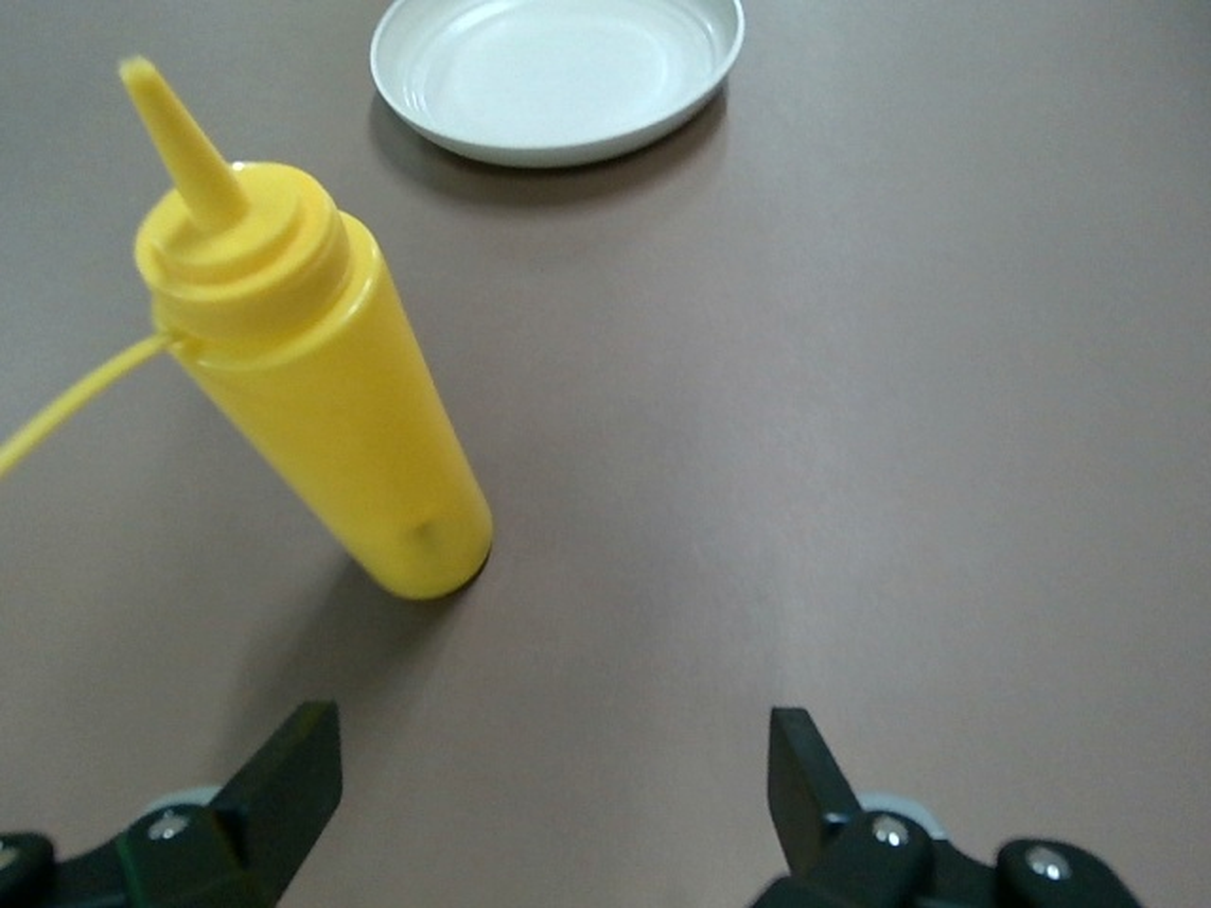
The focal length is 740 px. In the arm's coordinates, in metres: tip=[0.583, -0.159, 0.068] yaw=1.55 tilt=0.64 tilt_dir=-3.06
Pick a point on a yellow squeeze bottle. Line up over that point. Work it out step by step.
Yellow squeeze bottle: pixel (275, 301)
Spot straight below the gripper: (594, 764)
Error right in the image ≈ -0.043 m
Error up in the image ≈ 0.062 m
Image right, in the arm's axes = (cos(yaw), sin(yaw)) = (cos(1.55), sin(1.55)) = (0.021, 1.000)
Image up, in the arm's axes = (-sin(yaw), cos(yaw)) = (-1.000, 0.021)
Move = error right × image right + error up × image up = -0.043 × (0.021, 1.000) + 0.062 × (-1.000, 0.021) = (-0.063, -0.042) m
Goal = tip + move = (0.583, -0.159) + (-0.063, -0.042) = (0.520, -0.201) m
Length of the move = √((-0.063)² + (-0.042)²) = 0.076 m
Lined up before the move (within 0.02 m)? 0.076 ≥ 0.02, so no
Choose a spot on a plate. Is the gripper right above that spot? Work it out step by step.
Plate: pixel (515, 84)
Spot straight below the gripper: (594, 764)
Error right in the image ≈ -0.040 m
Error up in the image ≈ 0.345 m
Image right, in the arm's axes = (cos(yaw), sin(yaw)) = (cos(1.55), sin(1.55)) = (0.021, 1.000)
Image up, in the arm's axes = (-sin(yaw), cos(yaw)) = (-1.000, 0.021)
Move = error right × image right + error up × image up = -0.040 × (0.021, 1.000) + 0.345 × (-1.000, 0.021) = (-0.346, -0.033) m
Goal = tip + move = (0.583, -0.159) + (-0.346, -0.033) = (0.237, -0.192) m
Length of the move = √((-0.346)² + (-0.033)²) = 0.348 m
Lined up (within 0.02 m)? 0.348 ≥ 0.02, so no
